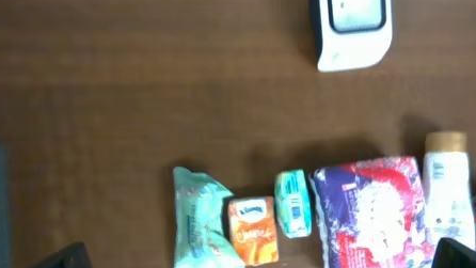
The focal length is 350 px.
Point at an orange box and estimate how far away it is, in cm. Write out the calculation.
Pixel: (250, 211)
Edge pixels: (250, 199), (256, 265)
Apparent size = √((256 - 250)² + (265 - 199)²) = 66 px
Real size ≈ 7.7 cm
Depth = focal length · real size / apparent size = 350 · 7.7 / 66 = 40.8 cm
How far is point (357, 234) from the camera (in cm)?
37.9
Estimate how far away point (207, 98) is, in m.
0.454
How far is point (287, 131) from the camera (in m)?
0.457
